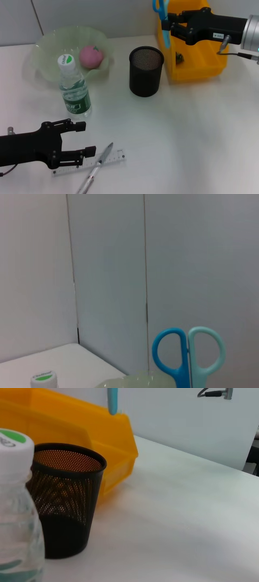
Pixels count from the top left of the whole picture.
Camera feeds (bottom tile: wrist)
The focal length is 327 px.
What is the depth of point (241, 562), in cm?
43.9
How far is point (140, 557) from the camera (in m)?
0.393
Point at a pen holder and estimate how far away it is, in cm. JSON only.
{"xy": [67, 502], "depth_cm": 33.8}
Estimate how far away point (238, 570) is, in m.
0.419
